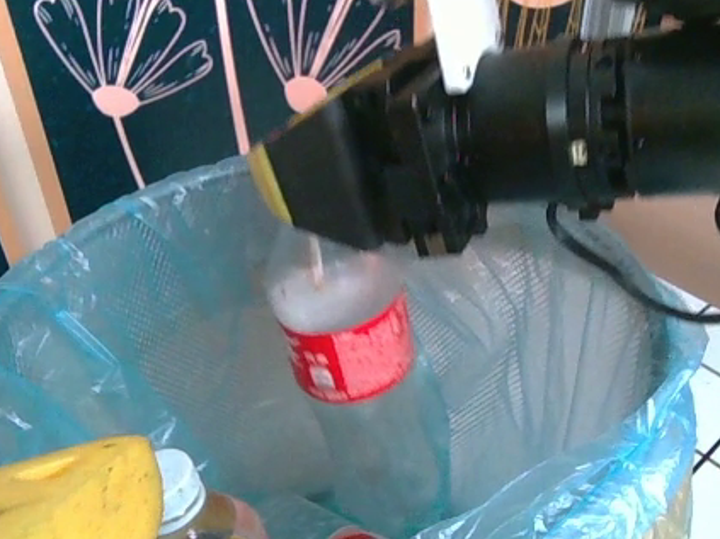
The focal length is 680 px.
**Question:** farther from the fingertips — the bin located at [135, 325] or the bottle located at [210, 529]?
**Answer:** bin

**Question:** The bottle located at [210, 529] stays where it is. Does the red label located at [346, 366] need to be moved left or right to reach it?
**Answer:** left

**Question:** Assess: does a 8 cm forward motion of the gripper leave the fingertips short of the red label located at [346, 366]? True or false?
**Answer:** True.

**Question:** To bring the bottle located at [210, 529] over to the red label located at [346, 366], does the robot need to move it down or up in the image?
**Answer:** up

